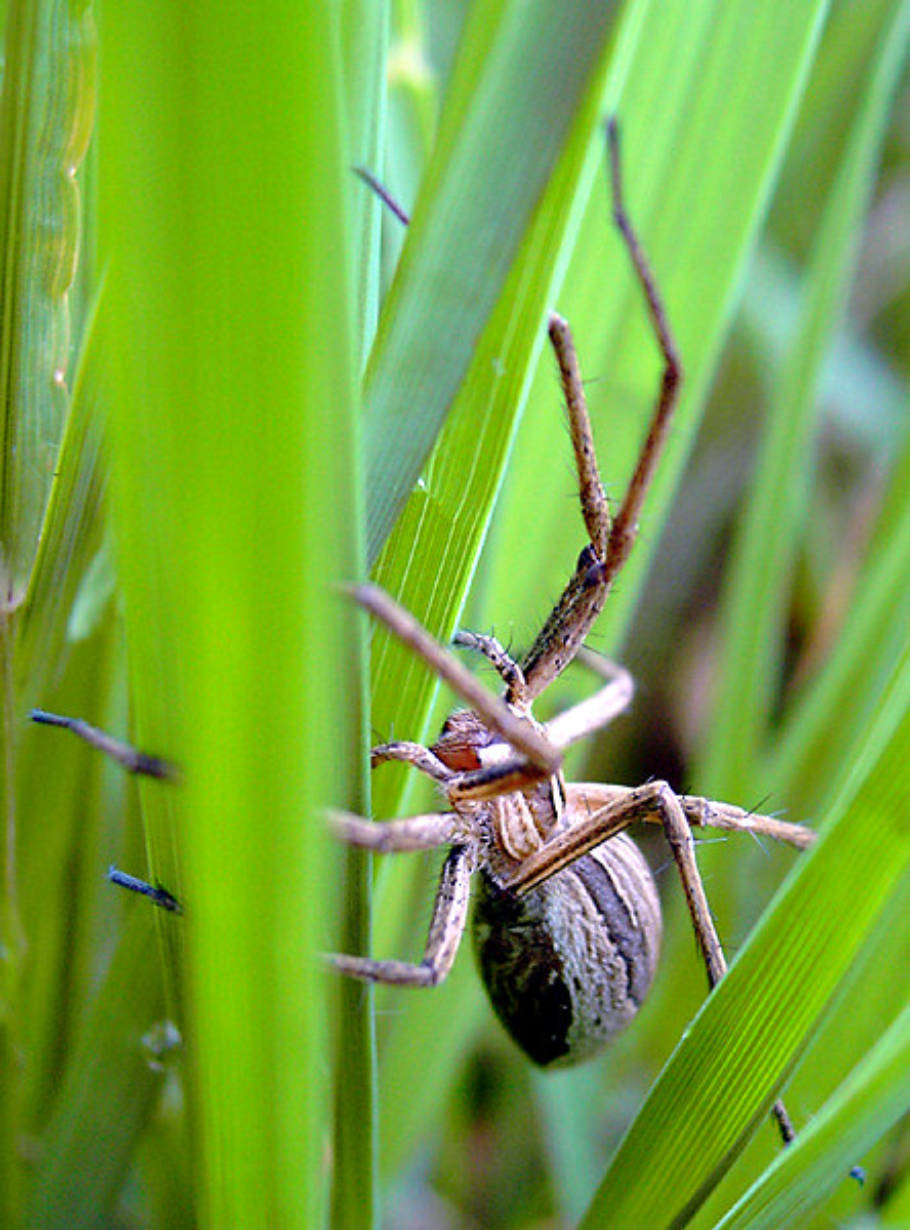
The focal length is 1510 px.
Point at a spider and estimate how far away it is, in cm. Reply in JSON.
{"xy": [525, 804], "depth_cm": 5.8}
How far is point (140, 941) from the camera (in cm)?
4.8
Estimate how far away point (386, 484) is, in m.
0.04
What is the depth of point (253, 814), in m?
0.03
